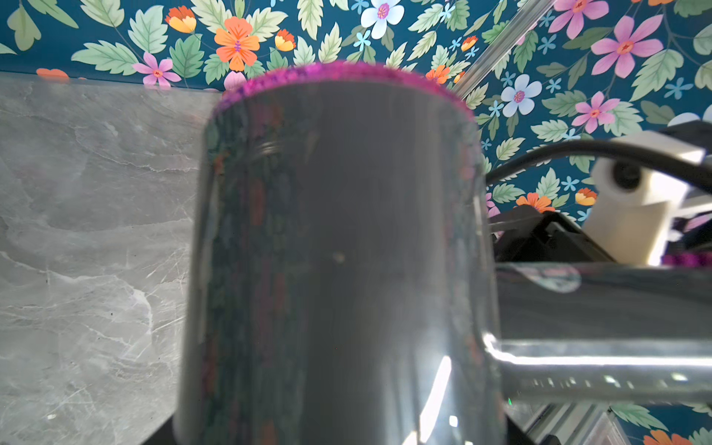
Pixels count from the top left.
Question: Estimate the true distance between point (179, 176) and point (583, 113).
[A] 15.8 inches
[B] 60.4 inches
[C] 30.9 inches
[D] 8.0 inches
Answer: [C]

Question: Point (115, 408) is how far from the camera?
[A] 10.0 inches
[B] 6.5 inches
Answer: [A]

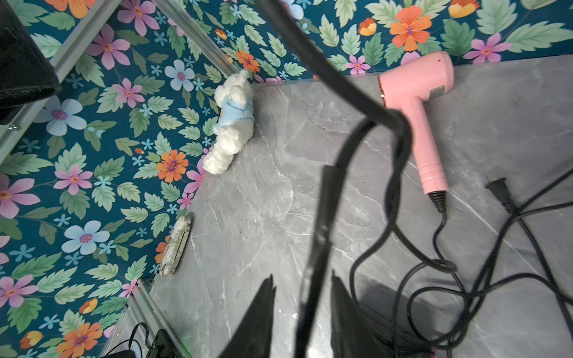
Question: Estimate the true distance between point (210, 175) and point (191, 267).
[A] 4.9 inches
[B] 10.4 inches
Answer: [B]

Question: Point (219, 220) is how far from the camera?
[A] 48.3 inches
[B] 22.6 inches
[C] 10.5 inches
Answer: [B]

